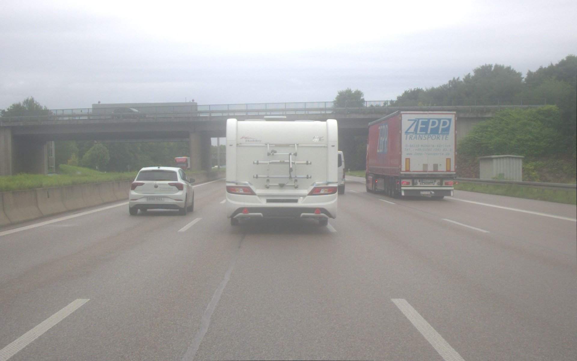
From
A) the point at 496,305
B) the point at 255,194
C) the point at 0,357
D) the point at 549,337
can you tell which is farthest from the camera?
the point at 255,194

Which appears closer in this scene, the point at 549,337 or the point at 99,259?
the point at 549,337

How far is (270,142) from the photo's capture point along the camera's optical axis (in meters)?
21.1

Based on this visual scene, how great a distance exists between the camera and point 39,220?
26990 millimetres

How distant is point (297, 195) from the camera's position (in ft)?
69.2

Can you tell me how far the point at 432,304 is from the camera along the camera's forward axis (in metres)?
11.4

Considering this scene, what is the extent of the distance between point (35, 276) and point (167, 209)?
15.0m

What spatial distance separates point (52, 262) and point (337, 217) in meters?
7.25

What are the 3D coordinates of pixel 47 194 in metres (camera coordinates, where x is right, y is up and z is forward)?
(-6.73, -0.50, 28.98)

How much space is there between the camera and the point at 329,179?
69.5 feet

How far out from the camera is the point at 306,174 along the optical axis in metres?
21.1

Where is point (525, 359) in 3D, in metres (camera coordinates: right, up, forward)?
(1.90, -1.44, 8.20)

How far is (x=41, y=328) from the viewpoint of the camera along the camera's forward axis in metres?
9.58

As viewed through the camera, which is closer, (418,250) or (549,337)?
(549,337)

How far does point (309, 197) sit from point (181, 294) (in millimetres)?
9132

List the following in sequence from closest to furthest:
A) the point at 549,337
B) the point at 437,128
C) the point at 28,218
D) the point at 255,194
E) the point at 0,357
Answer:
the point at 0,357 < the point at 549,337 < the point at 255,194 < the point at 28,218 < the point at 437,128

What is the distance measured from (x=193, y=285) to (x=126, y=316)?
109 inches

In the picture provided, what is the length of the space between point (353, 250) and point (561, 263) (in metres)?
3.93

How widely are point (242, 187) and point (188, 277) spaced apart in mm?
7159

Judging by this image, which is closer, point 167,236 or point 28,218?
point 167,236

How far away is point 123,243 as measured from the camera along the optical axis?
19.6 metres

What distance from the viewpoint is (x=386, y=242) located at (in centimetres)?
2066

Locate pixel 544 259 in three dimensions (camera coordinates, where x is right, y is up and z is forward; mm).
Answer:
(4289, -1363, 17127)
